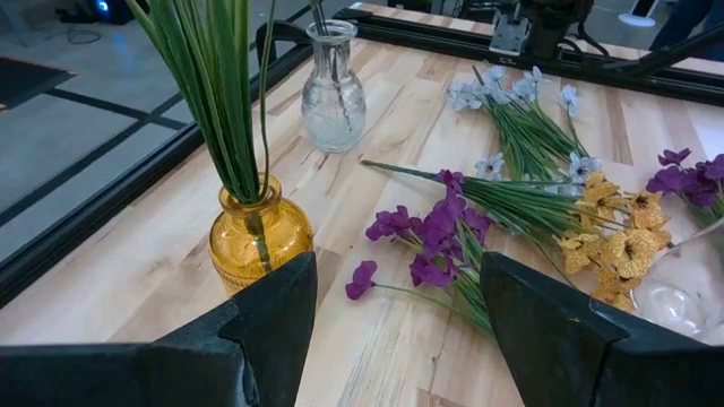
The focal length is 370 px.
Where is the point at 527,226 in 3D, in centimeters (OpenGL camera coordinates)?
(15.3, -1.9, -34.3)

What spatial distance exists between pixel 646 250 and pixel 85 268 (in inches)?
17.40

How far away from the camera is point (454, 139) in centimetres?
46.8

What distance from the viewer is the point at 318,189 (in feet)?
1.290

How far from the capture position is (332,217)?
364 millimetres

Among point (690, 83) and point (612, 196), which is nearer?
point (612, 196)

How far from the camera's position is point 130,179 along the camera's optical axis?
375 mm

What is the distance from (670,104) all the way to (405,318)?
0.562 m

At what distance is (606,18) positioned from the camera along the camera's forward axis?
11.150ft

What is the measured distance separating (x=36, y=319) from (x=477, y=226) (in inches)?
14.34

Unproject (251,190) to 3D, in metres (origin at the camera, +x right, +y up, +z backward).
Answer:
(-0.058, 0.008, -0.186)

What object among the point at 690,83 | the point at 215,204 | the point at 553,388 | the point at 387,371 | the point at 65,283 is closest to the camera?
the point at 553,388

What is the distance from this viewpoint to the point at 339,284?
311mm

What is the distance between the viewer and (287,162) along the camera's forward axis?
0.422 meters

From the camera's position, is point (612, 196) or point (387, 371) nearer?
point (387, 371)

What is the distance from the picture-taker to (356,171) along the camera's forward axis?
1.369ft

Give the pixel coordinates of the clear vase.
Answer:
(334, 93)

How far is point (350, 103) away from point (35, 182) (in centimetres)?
185.6
